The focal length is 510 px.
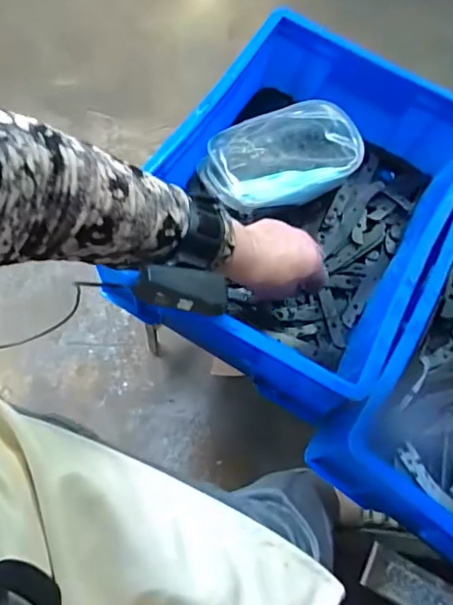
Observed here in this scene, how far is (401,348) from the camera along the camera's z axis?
0.487 meters

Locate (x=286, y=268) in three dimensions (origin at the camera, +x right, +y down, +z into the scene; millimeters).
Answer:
(53, -33, 473)

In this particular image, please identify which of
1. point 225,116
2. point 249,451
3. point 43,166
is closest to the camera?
point 43,166

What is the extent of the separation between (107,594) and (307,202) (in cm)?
46.2

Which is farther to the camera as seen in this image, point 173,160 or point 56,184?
point 173,160

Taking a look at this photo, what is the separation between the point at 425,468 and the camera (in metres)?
0.525

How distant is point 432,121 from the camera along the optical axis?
66.6 cm

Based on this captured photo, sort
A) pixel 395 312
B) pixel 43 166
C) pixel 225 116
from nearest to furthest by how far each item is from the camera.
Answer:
pixel 43 166 < pixel 395 312 < pixel 225 116

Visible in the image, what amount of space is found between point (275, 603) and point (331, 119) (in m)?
0.528

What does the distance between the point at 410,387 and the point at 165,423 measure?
77.7 cm

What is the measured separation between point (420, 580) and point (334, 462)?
0.378ft

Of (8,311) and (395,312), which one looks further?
(8,311)

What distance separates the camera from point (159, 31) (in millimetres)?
1788

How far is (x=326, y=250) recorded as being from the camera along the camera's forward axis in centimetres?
63.4

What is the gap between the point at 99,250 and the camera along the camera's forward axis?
351mm

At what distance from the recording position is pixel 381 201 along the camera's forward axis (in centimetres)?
66.9

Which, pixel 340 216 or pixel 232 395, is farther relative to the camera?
pixel 232 395

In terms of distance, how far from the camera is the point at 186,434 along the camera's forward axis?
1.208 meters

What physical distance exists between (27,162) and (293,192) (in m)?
0.387

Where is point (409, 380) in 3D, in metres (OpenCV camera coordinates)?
(0.182, 0.076, 0.548)

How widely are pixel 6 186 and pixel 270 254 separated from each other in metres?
0.261

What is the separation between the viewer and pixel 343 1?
197.8 cm

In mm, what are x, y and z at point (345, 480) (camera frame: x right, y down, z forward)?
(115, 173, 539)
